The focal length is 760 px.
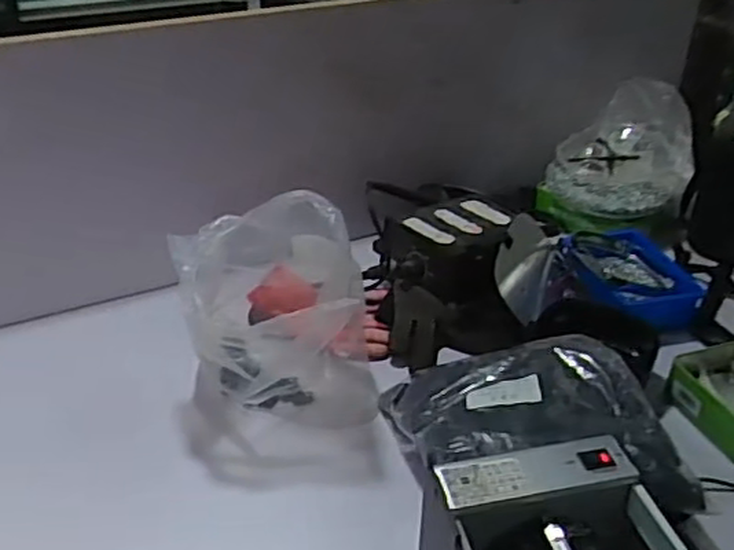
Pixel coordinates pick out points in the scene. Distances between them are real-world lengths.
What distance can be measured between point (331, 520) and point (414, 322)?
0.234 meters

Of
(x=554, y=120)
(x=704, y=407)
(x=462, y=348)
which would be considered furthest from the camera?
(x=554, y=120)

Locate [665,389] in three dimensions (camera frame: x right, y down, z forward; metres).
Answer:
(0.273, 0.105, 0.698)

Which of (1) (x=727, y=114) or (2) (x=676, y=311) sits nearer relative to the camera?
(2) (x=676, y=311)

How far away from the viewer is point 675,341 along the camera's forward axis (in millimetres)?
722

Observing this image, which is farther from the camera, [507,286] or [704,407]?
[507,286]

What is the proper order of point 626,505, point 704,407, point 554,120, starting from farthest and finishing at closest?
point 554,120 > point 704,407 > point 626,505

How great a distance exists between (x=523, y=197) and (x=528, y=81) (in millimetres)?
145

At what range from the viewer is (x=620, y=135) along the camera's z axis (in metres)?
0.968

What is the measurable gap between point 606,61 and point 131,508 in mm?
738

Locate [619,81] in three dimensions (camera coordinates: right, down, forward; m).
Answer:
(0.323, -0.247, 0.979)

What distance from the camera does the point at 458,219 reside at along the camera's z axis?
81.7 centimetres

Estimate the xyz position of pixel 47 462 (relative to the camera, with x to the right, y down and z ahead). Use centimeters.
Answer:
(-29.4, 17.3, 70.3)

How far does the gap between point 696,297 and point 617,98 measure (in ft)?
1.072

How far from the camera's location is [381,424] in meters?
0.678

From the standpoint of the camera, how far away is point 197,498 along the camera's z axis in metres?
0.657

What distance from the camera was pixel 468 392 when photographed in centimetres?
62.0

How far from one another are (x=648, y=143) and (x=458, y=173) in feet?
0.802

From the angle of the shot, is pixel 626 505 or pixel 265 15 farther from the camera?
pixel 265 15

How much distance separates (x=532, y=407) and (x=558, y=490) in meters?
0.136

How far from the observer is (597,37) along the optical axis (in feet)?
2.947

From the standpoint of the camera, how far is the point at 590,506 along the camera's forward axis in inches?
18.32

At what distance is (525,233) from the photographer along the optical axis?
0.802m
